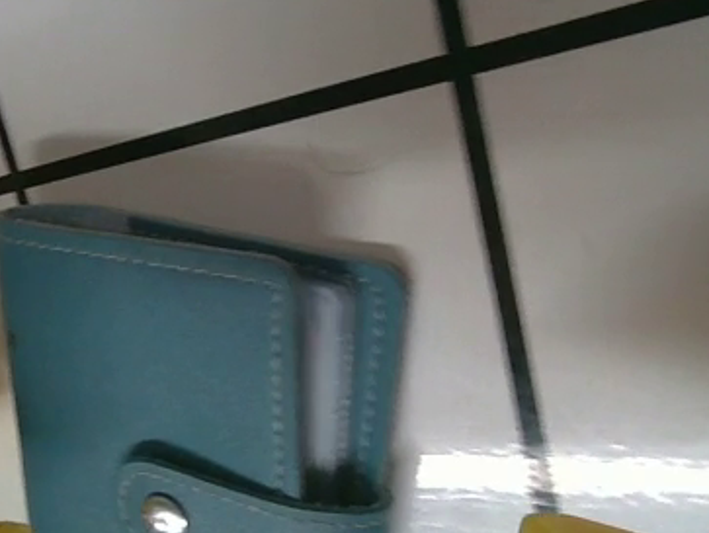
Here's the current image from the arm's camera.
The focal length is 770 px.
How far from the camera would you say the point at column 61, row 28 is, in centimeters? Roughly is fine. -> 14 cm
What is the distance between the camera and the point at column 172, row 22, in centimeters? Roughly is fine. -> 13 cm
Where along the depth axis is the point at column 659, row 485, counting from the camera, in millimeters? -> 123 mm
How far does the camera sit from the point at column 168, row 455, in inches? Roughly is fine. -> 5 in
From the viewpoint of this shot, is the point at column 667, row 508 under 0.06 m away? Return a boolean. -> false
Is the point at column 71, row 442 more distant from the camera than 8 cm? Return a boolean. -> true
